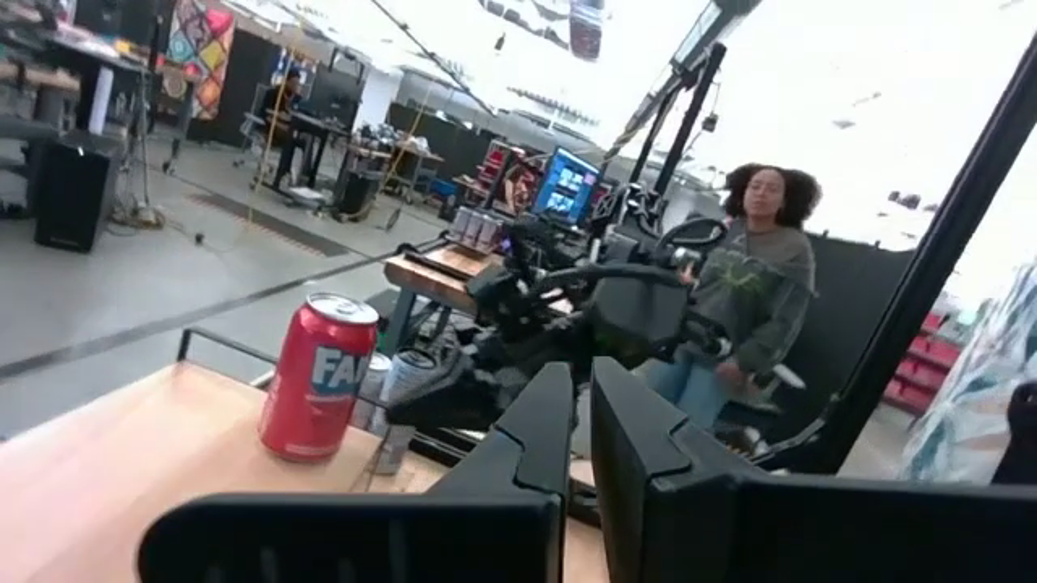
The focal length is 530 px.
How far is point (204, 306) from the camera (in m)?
2.760
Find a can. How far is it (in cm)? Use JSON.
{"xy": [318, 376], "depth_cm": 38.4}
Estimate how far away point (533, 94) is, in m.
5.119
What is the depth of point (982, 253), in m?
3.346
